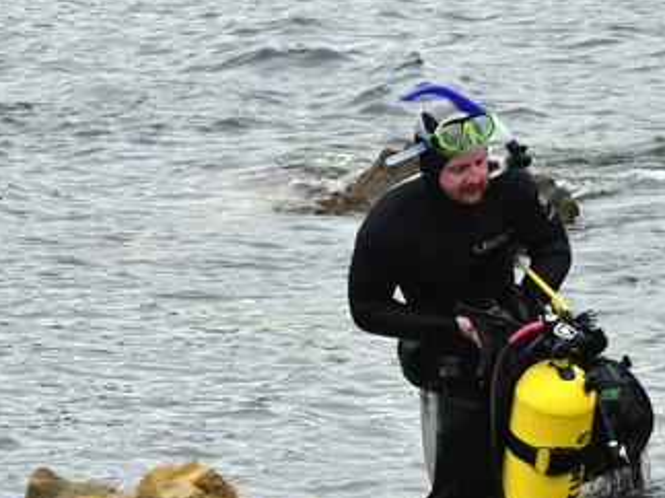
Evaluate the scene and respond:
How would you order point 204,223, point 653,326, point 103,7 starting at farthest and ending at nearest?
point 103,7
point 204,223
point 653,326

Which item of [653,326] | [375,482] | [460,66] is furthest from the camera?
[460,66]

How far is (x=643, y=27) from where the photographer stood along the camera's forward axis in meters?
23.9

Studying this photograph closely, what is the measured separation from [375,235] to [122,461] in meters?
2.18

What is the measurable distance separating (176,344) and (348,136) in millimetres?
7027

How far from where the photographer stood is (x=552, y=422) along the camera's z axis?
7.82 metres

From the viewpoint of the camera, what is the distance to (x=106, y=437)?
10.0 m

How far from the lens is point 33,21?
25628 mm

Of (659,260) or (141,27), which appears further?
(141,27)

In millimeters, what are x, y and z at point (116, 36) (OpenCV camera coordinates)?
(-2477, -2442, 24497)

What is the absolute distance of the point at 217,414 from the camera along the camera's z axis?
1049 centimetres

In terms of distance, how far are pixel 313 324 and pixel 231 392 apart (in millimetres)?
1469

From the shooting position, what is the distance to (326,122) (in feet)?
63.7

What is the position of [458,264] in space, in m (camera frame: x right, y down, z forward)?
(0.48, 0.06, 8.08)

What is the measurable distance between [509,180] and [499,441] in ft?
3.25

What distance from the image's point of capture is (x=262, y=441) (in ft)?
32.8

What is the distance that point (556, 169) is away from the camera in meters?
16.7

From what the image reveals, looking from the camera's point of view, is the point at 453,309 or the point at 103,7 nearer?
the point at 453,309

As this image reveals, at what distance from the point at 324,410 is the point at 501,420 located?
2.65 metres

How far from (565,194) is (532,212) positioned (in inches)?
255

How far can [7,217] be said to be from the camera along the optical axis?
15.4 meters

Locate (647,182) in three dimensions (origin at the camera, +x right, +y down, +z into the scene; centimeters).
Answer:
(237, -50, 1606)

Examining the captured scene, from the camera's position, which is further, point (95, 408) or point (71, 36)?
point (71, 36)
